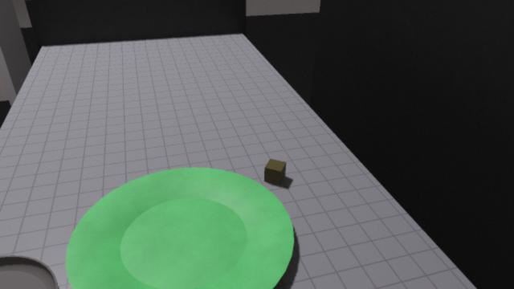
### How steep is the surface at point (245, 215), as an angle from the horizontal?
18°

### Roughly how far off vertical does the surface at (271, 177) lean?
0°

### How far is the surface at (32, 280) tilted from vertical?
89°

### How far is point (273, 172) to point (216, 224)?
0.11 m

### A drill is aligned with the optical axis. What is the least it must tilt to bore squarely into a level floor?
58°

